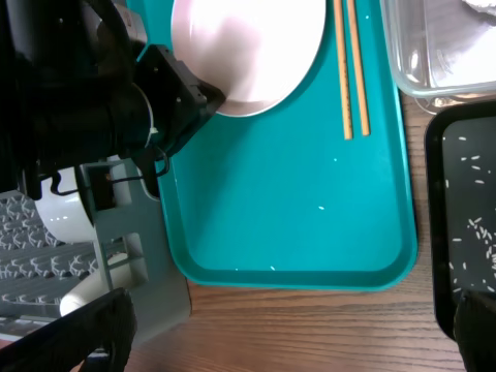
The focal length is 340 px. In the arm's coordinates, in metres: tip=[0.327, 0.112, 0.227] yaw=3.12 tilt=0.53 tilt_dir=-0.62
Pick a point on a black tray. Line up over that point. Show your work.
Black tray: pixel (495, 123)
Spot straight below the gripper: (404, 193)
Gap right in the image ≈ 0.065 m
Gap up in the image ≈ 0.059 m
Image right, in the arm's axes = (cos(yaw), sin(yaw)) = (cos(3.12), sin(3.12)) = (-1.000, 0.022)
Image up, in the arm's axes = (-sin(yaw), cos(yaw)) = (-0.022, -1.000)
Move = gap right * image right + gap up * image up = 0.065 * (-1.000, 0.022) + 0.059 * (-0.022, -1.000) = (-0.066, -0.058) m
Goal = tip + move = (0.327, 0.112) + (-0.066, -0.058) = (0.261, 0.054) m
Distance to move = sqrt((-0.066)^2 + (-0.058)^2) = 0.088 m
Lined up already (within 0.02 m)? 0.088 >= 0.02, so no
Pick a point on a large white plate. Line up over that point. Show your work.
Large white plate: pixel (247, 41)
Spot straight below the gripper: (404, 193)
Gap right in the image ≈ -0.168 m
Gap up in the image ≈ 0.147 m
Image right, in the arm's axes = (cos(yaw), sin(yaw)) = (cos(3.12), sin(3.12)) = (-1.000, 0.022)
Image up, in the arm's axes = (-sin(yaw), cos(yaw)) = (-0.022, -1.000)
Move = gap right * image right + gap up * image up = -0.168 * (-1.000, 0.022) + 0.147 * (-0.022, -1.000) = (0.165, -0.151) m
Goal = tip + move = (0.327, 0.112) + (0.165, -0.151) = (0.492, -0.039) m
Distance to move = sqrt(0.165^2 + (-0.151)^2) = 0.224 m
Lined up already (within 0.02 m)? 0.224 >= 0.02, so no
